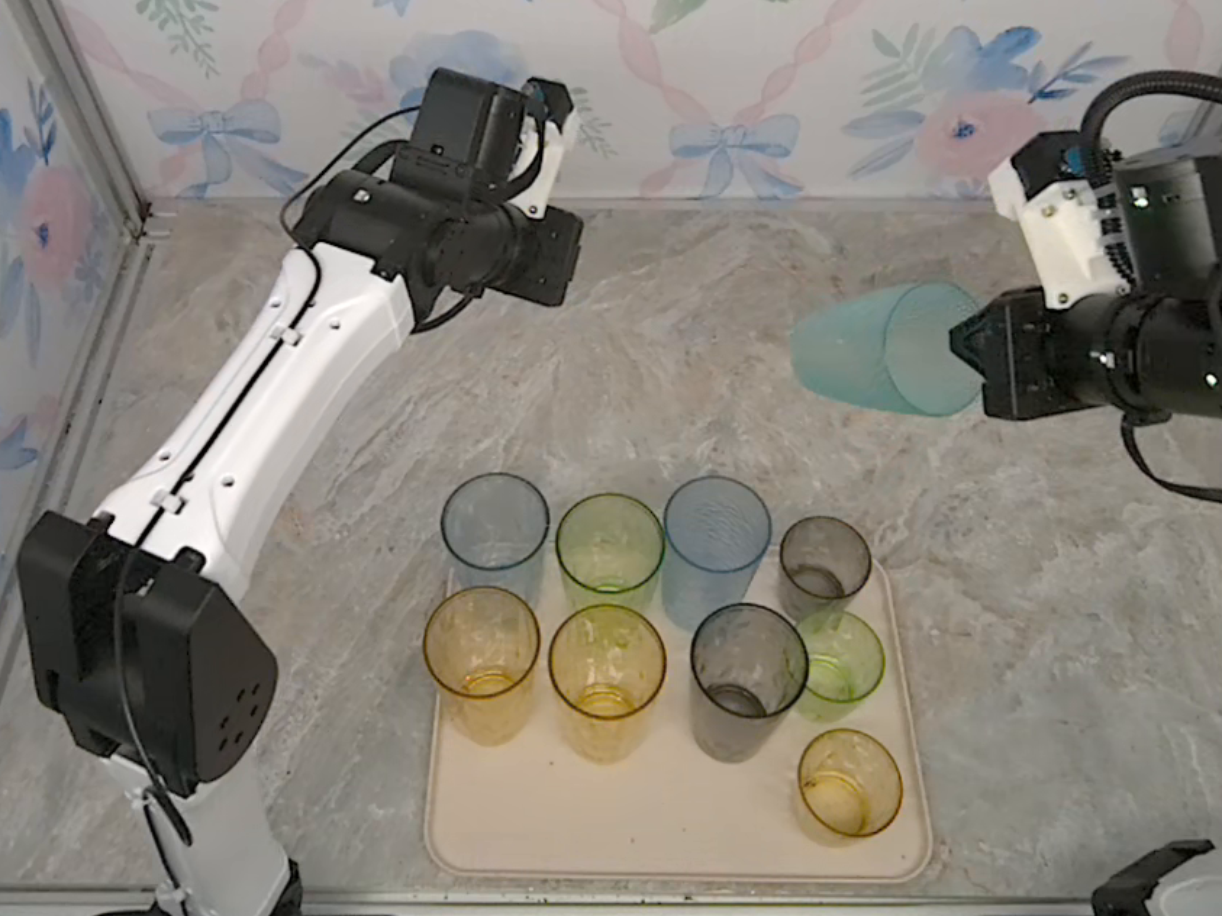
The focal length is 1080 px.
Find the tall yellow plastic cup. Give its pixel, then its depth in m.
(592, 663), 0.823 m
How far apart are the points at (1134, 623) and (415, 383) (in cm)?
69.2
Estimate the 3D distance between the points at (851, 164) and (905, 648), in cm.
57.4
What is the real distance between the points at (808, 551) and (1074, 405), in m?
0.404
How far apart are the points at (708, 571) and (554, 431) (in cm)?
28.8
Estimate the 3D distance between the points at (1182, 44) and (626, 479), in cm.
73.2
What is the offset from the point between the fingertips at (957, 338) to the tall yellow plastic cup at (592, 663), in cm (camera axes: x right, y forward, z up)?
-22.6, 15.1, -24.9
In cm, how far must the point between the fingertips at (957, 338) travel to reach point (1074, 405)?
10.4
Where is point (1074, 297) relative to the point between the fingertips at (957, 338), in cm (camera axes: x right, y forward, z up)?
2.8, -9.9, 2.3
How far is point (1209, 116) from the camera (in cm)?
116.8
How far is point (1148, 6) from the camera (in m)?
1.095
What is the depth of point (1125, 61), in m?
1.148
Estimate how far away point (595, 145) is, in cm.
123.6
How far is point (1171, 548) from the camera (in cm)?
97.9
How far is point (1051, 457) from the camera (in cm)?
104.1
